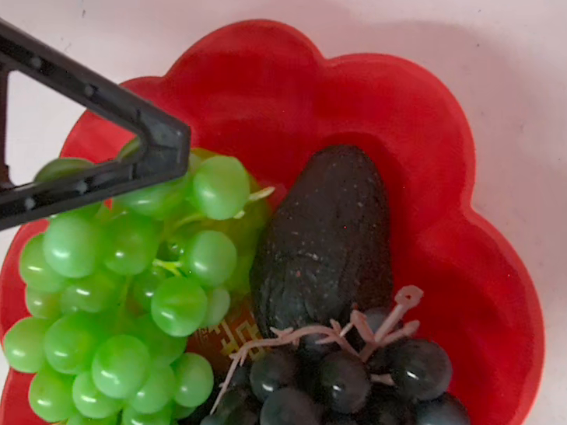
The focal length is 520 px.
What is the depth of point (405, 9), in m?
0.284
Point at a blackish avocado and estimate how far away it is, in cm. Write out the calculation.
Pixel: (322, 266)
Endpoints: (260, 241), (388, 233)
Apparent size = √((388 - 260)² + (241 - 233)²) = 128 px
Real size ≈ 5.4 cm
Distance = focal length · real size / apparent size = 520 · 5.4 / 128 = 21.9 cm
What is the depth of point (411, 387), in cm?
17.8
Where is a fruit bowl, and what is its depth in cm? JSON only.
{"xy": [265, 100], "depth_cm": 27.3}
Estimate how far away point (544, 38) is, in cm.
24.7
